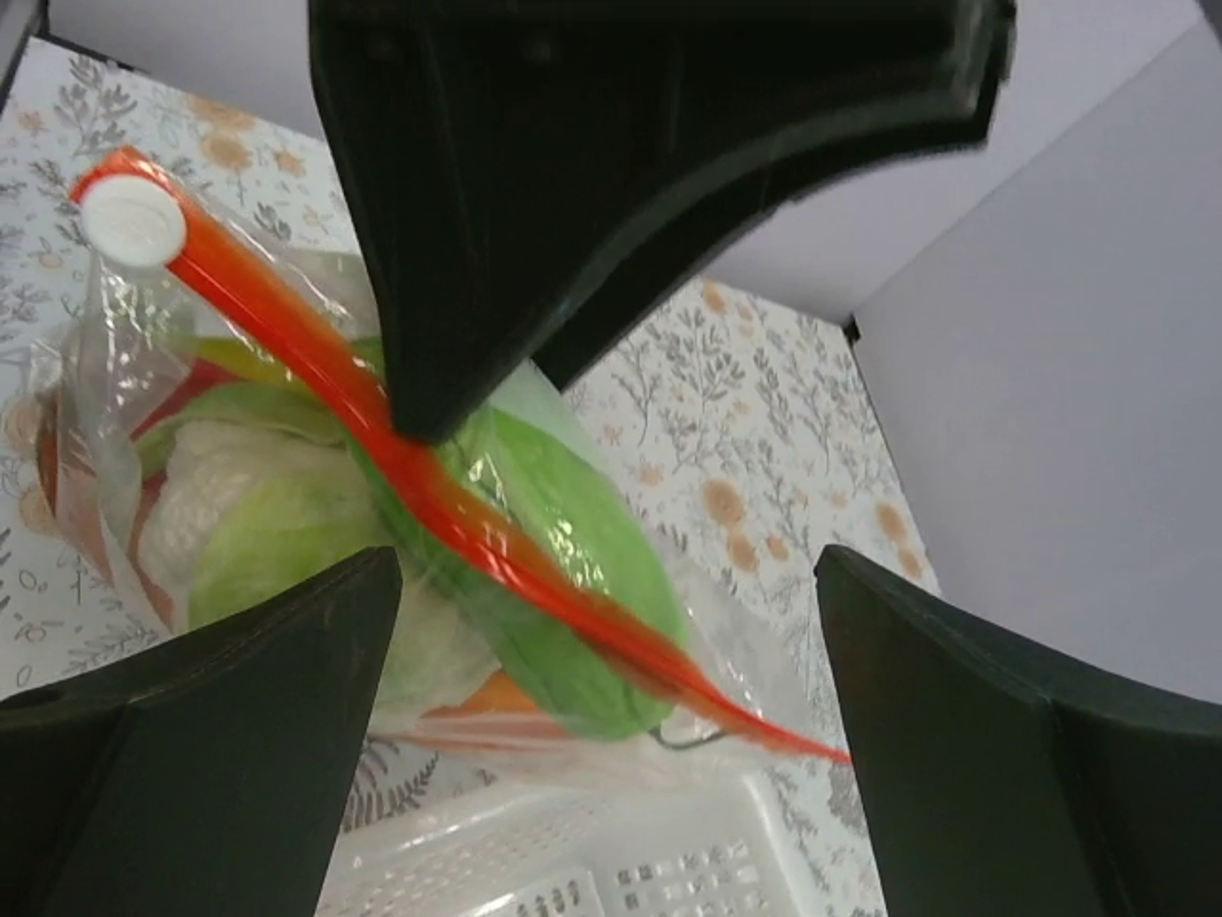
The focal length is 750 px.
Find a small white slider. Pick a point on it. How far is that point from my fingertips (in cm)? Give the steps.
Where the fingertips would meet: pixel (604, 563), depth ~ 14.9 cm
Small white slider: pixel (134, 220), depth ~ 13.0 cm
Ahead = object depth - fingertip depth = 13.0 - 14.9 = -1.9 cm
Right of the fingertips ~ -8.2 cm
Down from the fingertips ~ -6.2 cm
Distance = sqrt(ahead**2 + right**2 + down**2) = sqrt((-1.9)**2 + (-8.2)**2 + (-6.2)**2) = 10.5 cm
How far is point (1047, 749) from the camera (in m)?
0.070
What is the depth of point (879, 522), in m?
0.663
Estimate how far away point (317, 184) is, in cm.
49.7
